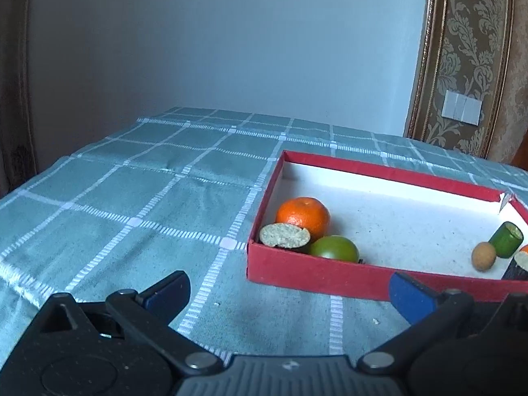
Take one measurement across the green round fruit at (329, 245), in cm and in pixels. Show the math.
Real span ≈ 3.1 cm
Edges: (312, 243), (357, 250)
Apparent span = √((357 − 312)² + (250 − 243)²) = 46 px
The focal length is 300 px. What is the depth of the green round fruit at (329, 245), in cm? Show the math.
Depth = focal length × real span ÷ apparent span = 300 × 3.1 ÷ 46 = 20.2 cm
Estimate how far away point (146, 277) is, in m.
0.190
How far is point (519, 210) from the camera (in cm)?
31.2
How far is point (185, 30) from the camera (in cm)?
71.2
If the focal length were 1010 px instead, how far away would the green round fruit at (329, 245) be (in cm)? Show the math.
Depth = focal length × real span ÷ apparent span = 1010 × 3.1 ÷ 46 = 68.1 cm
